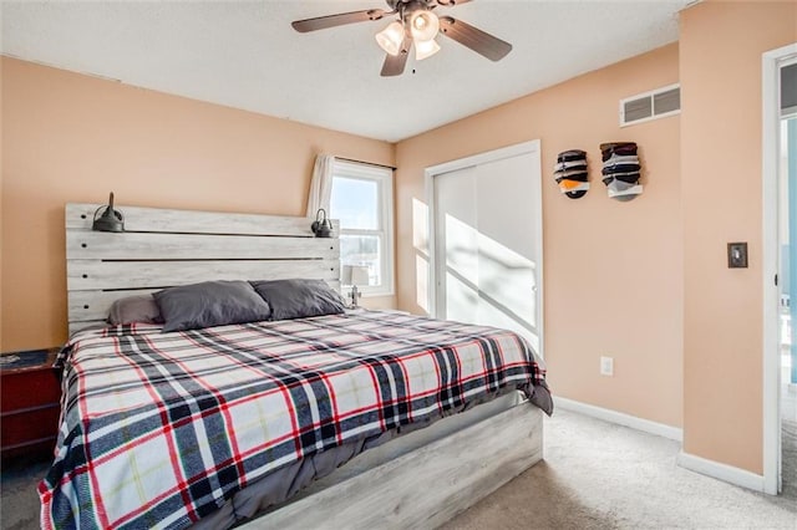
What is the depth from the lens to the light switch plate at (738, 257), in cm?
201.6
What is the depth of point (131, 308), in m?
2.621
